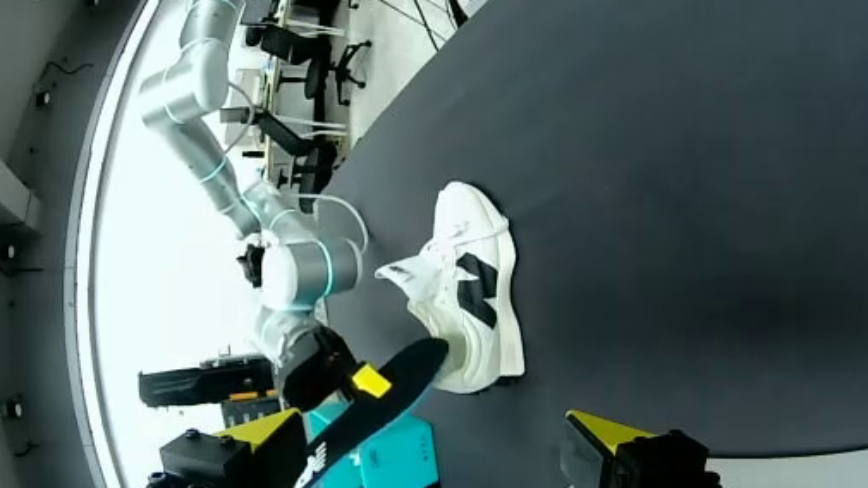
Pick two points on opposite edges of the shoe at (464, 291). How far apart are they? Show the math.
True size: about 22.0 cm
Edge pixels: (433, 231), (509, 375)
Size in the image = sqrt((509 - 433)^2 + (375 - 231)^2) = 163 px
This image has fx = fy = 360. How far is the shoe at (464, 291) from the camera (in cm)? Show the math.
Depth = focal length * true size / size in the image = 360 * 22.0 / 163 = 48.6 cm
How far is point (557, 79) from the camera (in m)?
0.386
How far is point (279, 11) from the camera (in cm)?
318.9
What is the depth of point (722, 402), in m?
0.244
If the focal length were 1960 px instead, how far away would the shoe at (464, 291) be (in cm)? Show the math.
Depth = focal length * true size / size in the image = 1960 * 22.0 / 163 = 264.5 cm
